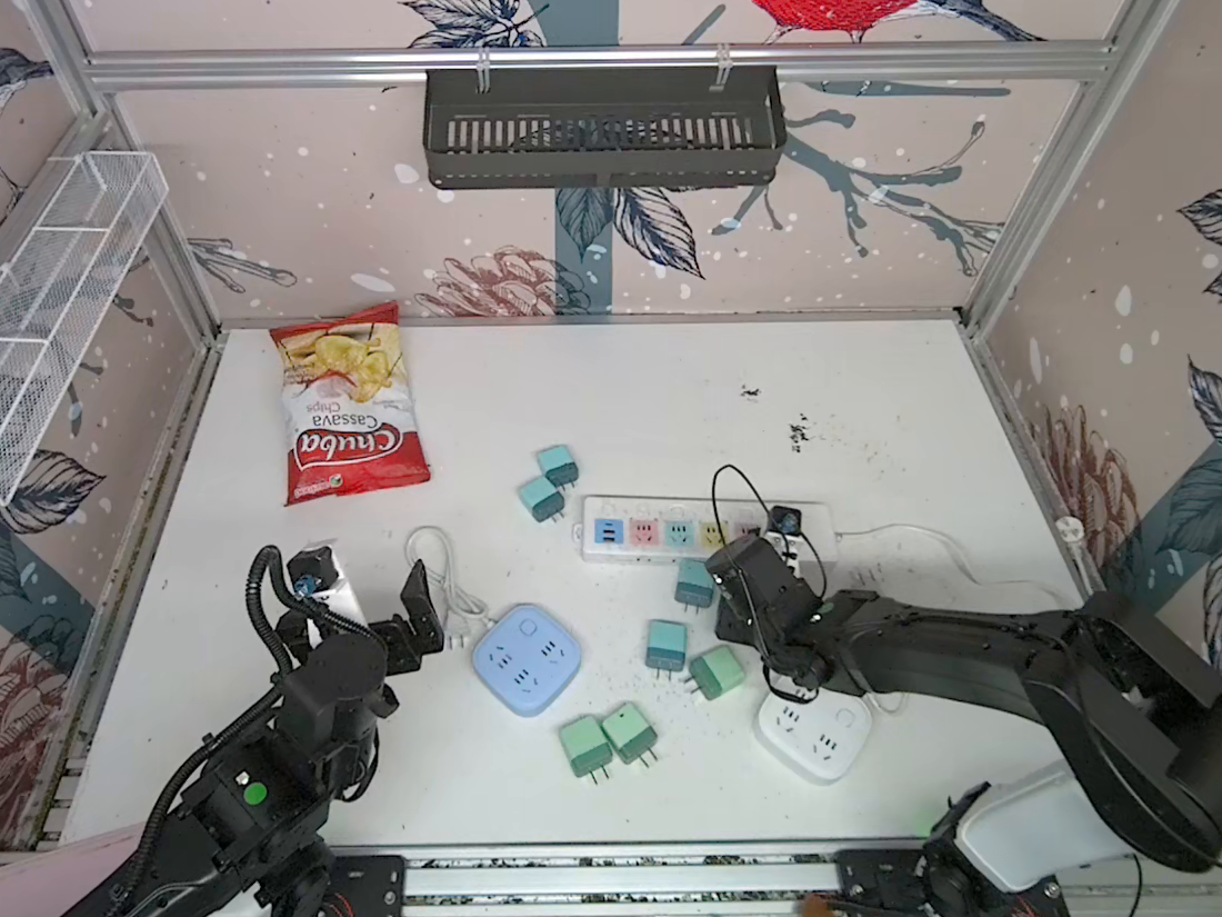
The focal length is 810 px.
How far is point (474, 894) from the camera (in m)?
0.763
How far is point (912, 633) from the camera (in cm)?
60.6
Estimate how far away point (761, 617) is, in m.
0.713
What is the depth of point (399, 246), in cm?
118.3
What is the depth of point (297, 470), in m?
1.029
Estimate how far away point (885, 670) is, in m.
0.609
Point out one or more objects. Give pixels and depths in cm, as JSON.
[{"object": "green plug adapter", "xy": [583, 738], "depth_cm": 83.5}, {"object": "red white cassava chips bag", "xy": [351, 426], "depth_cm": 106.3}, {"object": "green plug adapter", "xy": [632, 738], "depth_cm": 82.0}]
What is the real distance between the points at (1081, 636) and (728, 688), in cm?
42.0
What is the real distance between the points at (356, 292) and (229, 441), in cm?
29.5
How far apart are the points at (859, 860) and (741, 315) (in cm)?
76.0
